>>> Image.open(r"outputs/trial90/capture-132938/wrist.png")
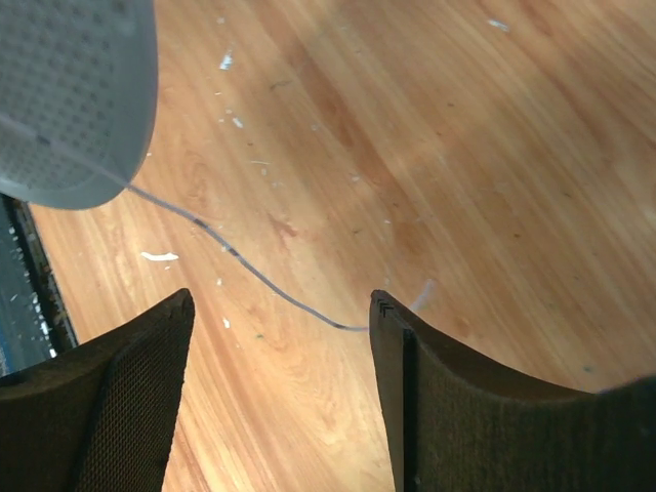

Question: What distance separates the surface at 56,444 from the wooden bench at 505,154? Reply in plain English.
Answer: Straight-line distance, the surface at 56,444 to the wooden bench at 505,154: 204 millimetres.

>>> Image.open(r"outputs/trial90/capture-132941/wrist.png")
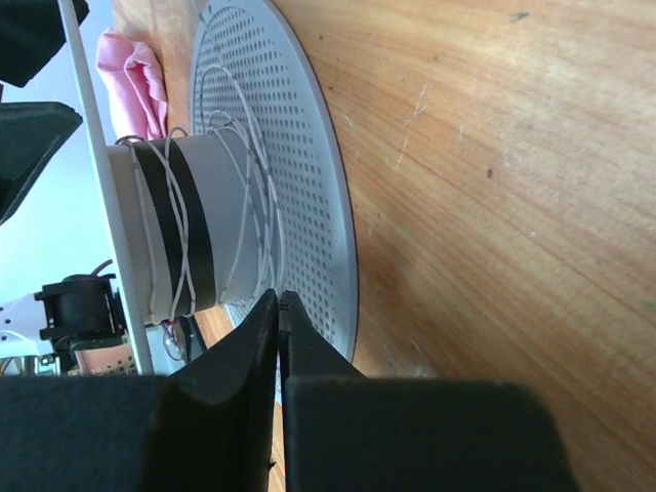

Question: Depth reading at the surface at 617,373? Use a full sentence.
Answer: From the viewpoint of this photo, the surface at 617,373 is 72 millimetres away.

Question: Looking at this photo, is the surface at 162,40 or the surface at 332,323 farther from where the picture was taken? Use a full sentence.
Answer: Between the surface at 332,323 and the surface at 162,40, the one that lies farther from the camera is the surface at 162,40.

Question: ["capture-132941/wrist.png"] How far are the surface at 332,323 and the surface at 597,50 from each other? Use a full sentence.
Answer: The estimated distance from the surface at 597,50 to the surface at 332,323 is 111 millimetres.

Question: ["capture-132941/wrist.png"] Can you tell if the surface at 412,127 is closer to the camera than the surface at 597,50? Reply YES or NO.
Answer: NO

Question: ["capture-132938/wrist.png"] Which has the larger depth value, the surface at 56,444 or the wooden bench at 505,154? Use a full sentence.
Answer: Ranking the surface at 56,444 and the wooden bench at 505,154 by depth, the farther comes out as the wooden bench at 505,154.

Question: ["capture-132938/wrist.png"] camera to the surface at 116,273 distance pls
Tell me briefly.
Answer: The scene depth at the surface at 116,273 is 317 millimetres.

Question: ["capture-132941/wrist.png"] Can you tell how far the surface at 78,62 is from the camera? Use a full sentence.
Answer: The z-distance from the camera to the surface at 78,62 is 111 millimetres.

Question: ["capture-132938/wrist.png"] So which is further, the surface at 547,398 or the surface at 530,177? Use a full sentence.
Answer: Looking at the surface at 547,398 and the surface at 530,177, the one further back is the surface at 530,177.

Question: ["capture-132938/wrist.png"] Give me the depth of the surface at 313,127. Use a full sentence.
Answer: Seen from the camera, the surface at 313,127 lies at a depth of 251 millimetres.

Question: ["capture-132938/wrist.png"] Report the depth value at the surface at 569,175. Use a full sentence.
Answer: The estimated depth of the surface at 569,175 from the camera is 198 millimetres.

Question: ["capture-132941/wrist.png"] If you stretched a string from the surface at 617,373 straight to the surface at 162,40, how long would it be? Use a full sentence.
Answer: distance from the surface at 617,373 to the surface at 162,40 is roughly 351 millimetres

